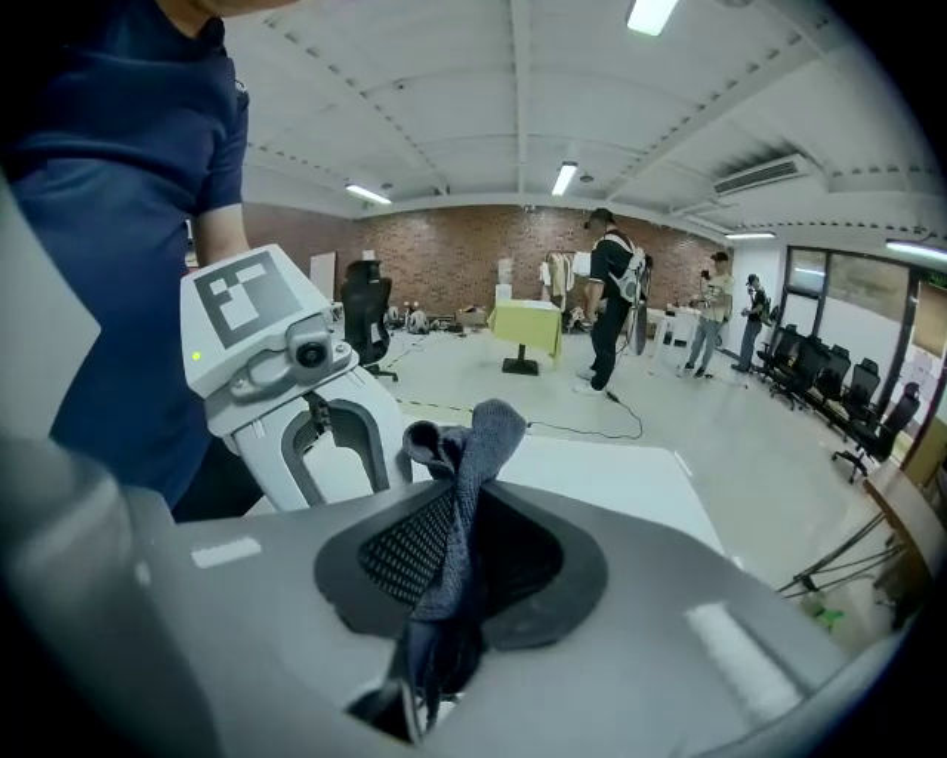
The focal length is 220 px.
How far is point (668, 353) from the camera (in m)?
3.06
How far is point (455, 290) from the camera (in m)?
4.58
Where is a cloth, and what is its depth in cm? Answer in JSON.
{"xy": [524, 322], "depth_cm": 200.3}
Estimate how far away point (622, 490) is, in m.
0.26
